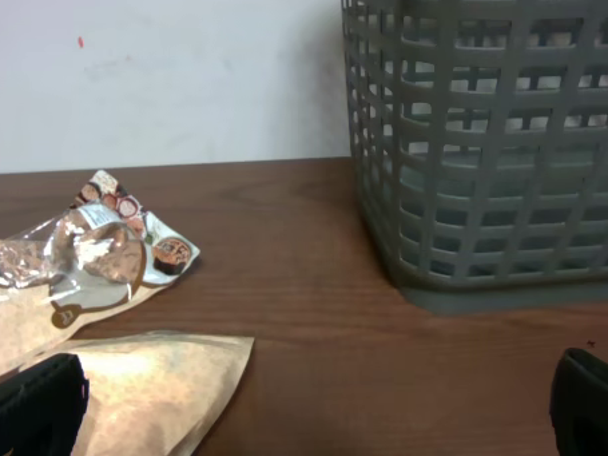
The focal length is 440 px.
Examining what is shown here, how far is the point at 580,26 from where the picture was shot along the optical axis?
217mm

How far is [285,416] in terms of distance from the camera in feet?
0.90

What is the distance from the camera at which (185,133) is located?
23.21 inches

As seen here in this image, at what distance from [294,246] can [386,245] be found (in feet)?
0.35

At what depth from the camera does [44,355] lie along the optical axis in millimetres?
308

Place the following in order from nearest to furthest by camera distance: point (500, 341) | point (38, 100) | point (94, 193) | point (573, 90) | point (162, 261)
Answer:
point (573, 90)
point (500, 341)
point (162, 261)
point (94, 193)
point (38, 100)

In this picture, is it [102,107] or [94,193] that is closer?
[94,193]

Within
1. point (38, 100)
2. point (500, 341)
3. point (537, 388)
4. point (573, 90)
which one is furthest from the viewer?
point (38, 100)

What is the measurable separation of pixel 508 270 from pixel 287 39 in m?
0.38

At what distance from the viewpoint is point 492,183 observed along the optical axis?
0.28 metres

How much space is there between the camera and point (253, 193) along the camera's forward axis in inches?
21.00

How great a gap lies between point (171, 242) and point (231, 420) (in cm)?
18.1

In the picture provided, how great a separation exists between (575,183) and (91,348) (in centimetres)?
32.8

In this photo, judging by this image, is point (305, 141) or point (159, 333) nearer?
point (159, 333)

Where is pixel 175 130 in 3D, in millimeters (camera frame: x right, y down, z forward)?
(-175, -133, 586)

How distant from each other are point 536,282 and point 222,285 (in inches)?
10.12

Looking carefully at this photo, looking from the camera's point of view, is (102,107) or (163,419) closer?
(163,419)

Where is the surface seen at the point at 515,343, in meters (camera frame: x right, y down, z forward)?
(0.156, 0.085, 0.326)

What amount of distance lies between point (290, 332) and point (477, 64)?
223mm

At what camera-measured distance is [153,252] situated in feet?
1.27

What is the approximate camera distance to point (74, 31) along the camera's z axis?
1.683 ft

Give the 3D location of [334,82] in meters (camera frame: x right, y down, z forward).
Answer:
(0.040, -0.191, 0.570)

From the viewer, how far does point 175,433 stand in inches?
9.13
